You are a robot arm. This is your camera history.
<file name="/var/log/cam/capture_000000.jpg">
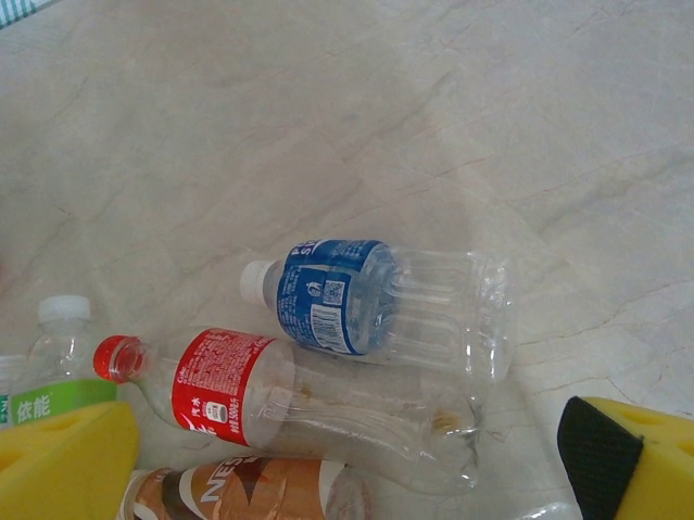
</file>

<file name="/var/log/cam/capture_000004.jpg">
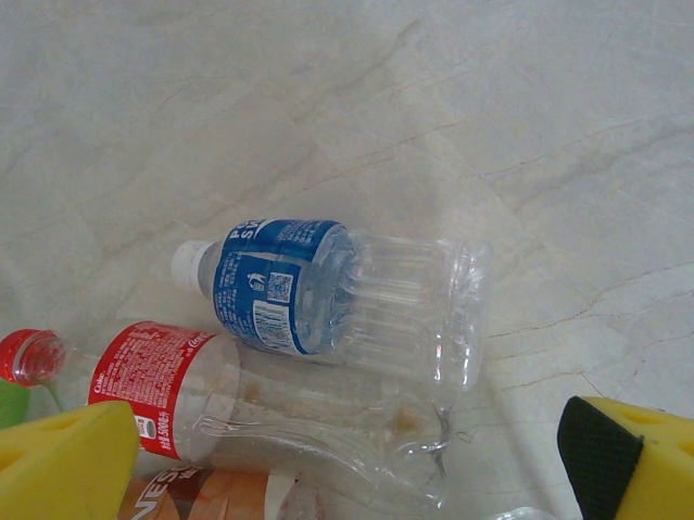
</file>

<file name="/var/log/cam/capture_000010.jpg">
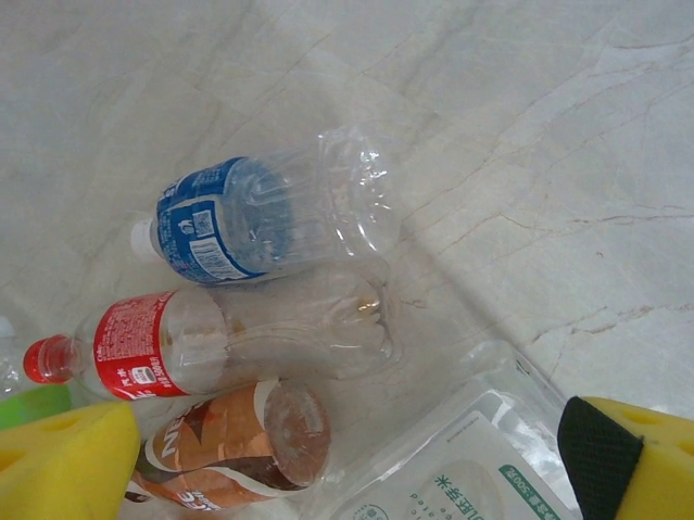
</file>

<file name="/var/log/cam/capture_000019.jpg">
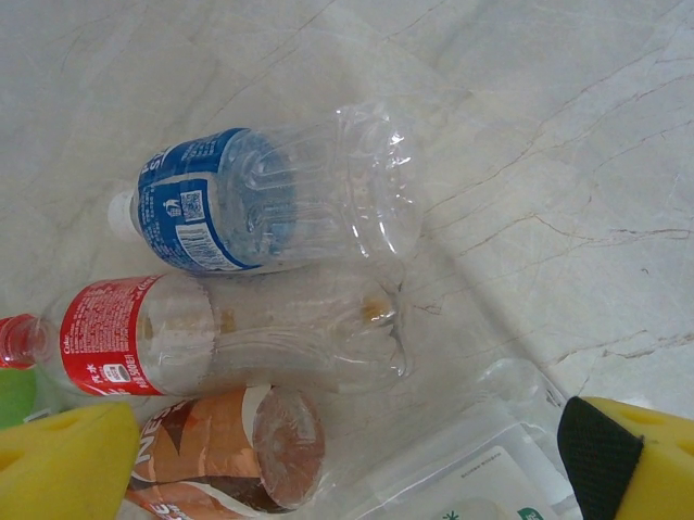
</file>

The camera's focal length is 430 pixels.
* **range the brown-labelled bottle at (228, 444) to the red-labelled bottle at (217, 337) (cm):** 4.8
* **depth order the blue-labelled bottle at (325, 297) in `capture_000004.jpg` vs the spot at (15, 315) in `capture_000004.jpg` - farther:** spot at (15, 315) in `capture_000004.jpg`
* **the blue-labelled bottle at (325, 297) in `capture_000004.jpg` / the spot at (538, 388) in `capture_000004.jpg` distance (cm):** 12.0
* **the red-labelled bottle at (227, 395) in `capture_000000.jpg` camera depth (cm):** 22.2
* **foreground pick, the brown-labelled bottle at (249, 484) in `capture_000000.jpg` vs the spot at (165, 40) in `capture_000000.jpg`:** brown-labelled bottle at (249, 484) in `capture_000000.jpg`
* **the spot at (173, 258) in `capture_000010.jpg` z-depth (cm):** 22.3
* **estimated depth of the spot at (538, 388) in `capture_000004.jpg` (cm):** 21.2
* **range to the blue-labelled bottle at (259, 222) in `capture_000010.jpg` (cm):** 19.7
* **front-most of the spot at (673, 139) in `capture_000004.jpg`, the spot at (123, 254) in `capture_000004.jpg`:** spot at (673, 139) in `capture_000004.jpg`
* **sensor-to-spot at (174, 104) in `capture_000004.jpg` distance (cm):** 28.0
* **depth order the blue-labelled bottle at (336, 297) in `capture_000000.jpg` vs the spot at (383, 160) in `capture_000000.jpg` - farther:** spot at (383, 160) in `capture_000000.jpg`
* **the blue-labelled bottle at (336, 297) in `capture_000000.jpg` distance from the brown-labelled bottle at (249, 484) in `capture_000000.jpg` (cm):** 10.7
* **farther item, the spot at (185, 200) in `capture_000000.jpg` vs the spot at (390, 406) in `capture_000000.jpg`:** spot at (185, 200) in `capture_000000.jpg`
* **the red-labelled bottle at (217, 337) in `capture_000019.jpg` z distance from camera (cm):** 20.0
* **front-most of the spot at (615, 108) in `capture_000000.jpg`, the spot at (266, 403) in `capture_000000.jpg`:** spot at (266, 403) in `capture_000000.jpg`
